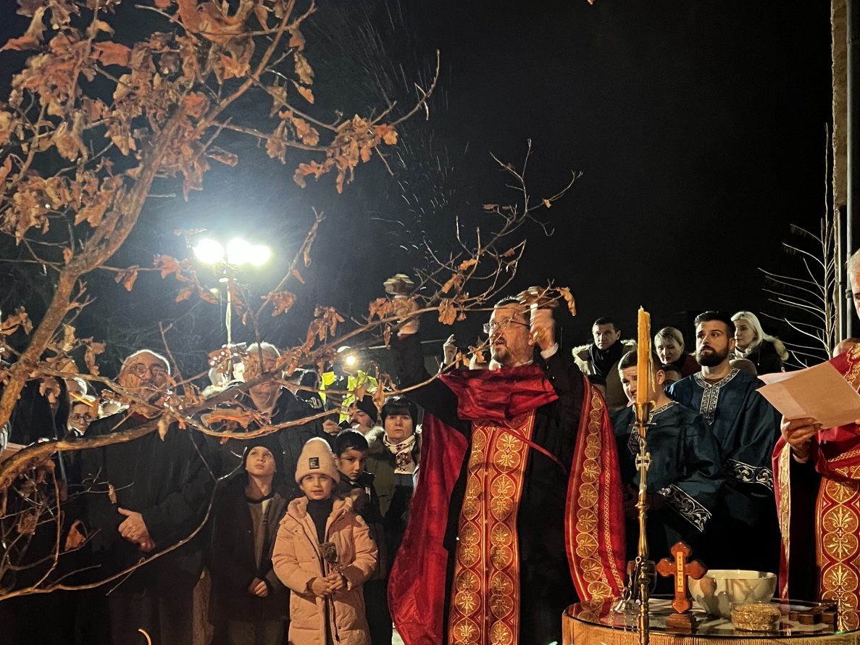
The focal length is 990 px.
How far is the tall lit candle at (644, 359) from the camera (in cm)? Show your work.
Endpoints: (645, 309), (644, 423)
Physical size ~ 31.1 cm
Size in pixels = sqrt((645 - 644)**2 + (423 - 309)**2) = 114 px
Depth = focal length * physical size / size in pixels = 990 * 31.1 / 114 = 270.1 cm
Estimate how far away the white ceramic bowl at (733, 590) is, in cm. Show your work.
Endpoints: (690, 592), (775, 592)
Physical size ~ 32.9 cm
Size in pixels = 775 - 690 = 85 px
Depth = focal length * physical size / size in pixels = 990 * 32.9 / 85 = 383.2 cm
